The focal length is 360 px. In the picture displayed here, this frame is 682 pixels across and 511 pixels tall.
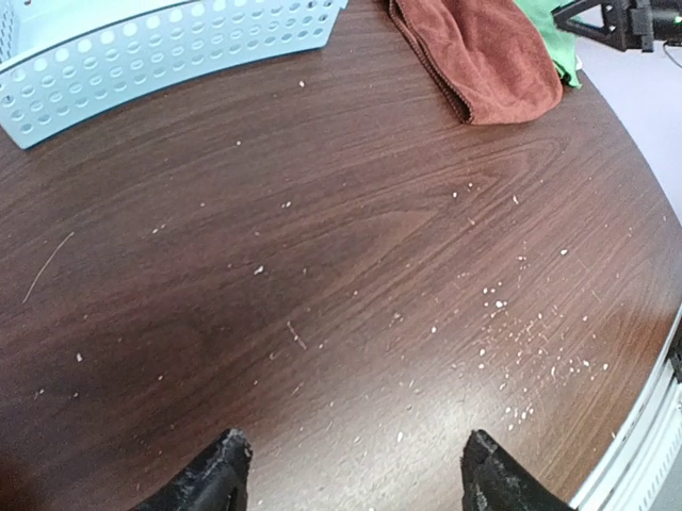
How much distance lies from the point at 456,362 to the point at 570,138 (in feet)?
1.06

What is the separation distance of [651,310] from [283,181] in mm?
422

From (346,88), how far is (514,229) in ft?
0.60

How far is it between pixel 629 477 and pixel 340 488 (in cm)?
30.1

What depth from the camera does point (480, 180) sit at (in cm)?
28.3

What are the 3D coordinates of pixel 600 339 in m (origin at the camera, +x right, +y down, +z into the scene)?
(0.233, 0.068, 0.274)

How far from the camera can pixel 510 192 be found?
0.954ft

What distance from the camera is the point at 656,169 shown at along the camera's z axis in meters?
0.44

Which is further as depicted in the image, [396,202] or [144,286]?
[396,202]

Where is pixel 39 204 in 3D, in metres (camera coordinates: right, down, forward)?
(-0.206, -0.041, 0.174)

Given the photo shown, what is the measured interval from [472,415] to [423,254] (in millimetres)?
115

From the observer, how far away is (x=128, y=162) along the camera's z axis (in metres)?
0.20

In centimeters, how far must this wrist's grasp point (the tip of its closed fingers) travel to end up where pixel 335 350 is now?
11.3

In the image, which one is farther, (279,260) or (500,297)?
(500,297)

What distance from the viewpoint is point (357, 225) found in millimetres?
235

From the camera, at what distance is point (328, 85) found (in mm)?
269

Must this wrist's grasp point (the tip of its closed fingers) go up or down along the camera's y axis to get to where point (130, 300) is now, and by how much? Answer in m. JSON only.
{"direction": "up", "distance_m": 0.033}

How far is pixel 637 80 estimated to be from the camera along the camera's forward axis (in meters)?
0.42

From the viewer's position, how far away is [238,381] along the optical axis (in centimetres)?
18.4

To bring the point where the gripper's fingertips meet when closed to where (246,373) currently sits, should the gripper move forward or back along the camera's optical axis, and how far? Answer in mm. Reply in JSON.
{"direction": "forward", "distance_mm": 94}

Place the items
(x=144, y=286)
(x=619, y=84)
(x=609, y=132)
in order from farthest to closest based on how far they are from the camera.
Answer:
(x=619, y=84), (x=609, y=132), (x=144, y=286)

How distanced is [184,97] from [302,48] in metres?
0.11

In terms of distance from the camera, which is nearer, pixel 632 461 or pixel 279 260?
pixel 279 260

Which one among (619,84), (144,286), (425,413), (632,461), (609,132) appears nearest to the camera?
(144,286)

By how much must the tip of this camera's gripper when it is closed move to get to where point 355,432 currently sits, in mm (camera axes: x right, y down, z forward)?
(2, 44, 100)

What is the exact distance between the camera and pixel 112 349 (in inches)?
6.59

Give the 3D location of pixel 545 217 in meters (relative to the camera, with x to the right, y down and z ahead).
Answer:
(0.179, -0.045, 0.296)
